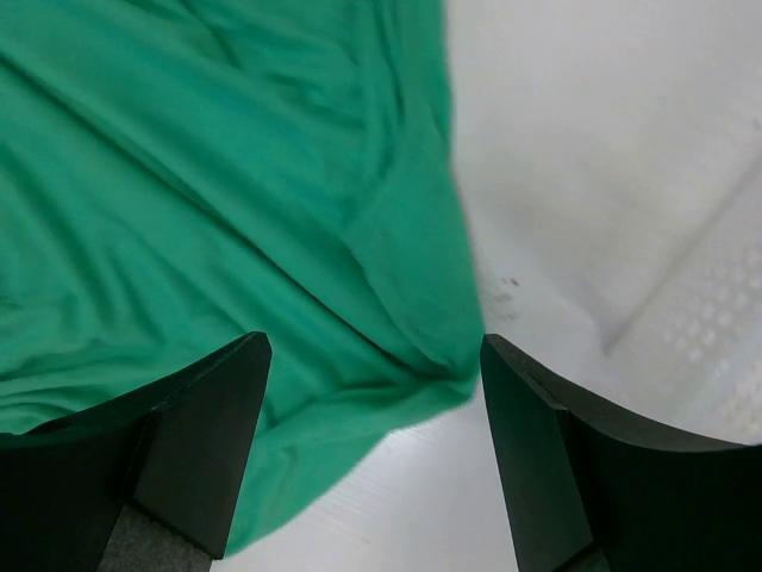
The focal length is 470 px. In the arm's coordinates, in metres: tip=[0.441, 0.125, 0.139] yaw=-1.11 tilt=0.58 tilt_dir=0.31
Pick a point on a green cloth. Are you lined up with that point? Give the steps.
Green cloth: at (223, 167)
Spot straight below the gripper: (362, 255)
Error right in the image ≈ -0.071 m
Error up in the image ≈ 0.048 m
Image right, in the arm's axes = (cos(yaw), sin(yaw)) = (cos(-1.11), sin(-1.11)) = (0.445, -0.896)
Image up, in the arm's axes = (-sin(yaw), cos(yaw)) = (0.896, 0.445)
Move = error right × image right + error up × image up = -0.071 × (0.445, -0.896) + 0.048 × (0.896, 0.445) = (0.011, 0.085) m
New position = tip + move = (0.441, 0.125) + (0.011, 0.085) = (0.452, 0.210) m
Length of the move = √(0.011² + 0.085²) = 0.086 m
Lined up (within 0.02 m)? 0.086 ≥ 0.02, so no
